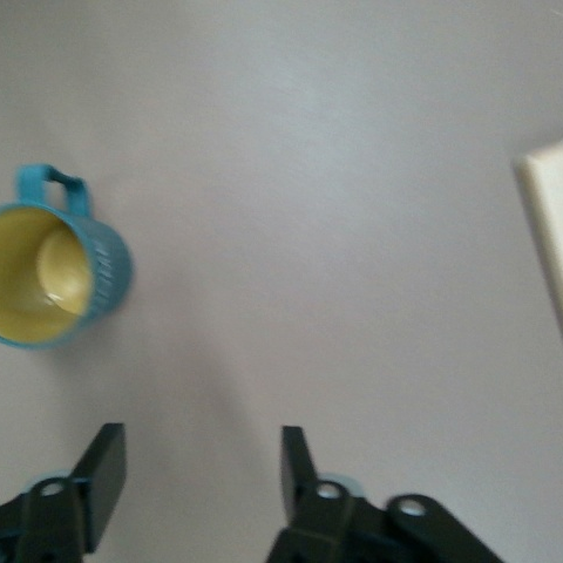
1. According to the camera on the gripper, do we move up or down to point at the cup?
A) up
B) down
A) up
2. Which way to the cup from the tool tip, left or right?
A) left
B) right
A) left
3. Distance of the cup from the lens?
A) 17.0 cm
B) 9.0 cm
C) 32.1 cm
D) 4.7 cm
C) 32.1 cm
